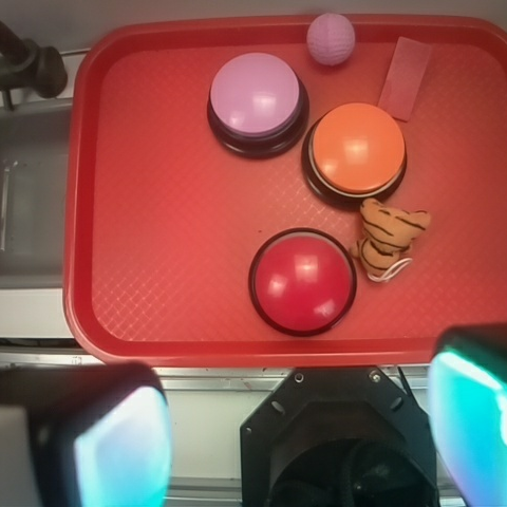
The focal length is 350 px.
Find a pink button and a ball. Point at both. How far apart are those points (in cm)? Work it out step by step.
Pink button: pixel (257, 97), depth: about 28.6 cm
Ball: pixel (330, 39), depth: about 28.4 cm
Difference across the image: about 7.9 cm
Depth difference = 28.6 - 28.4 = 0.2 cm
Straight-line distance = sqrt(difference across the image^2 + depth difference^2) = sqrt(7.9^2 + 0.2^2) = 7.9 cm
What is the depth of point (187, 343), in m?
0.31
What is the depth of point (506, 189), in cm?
31.7
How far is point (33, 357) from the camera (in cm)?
31.8
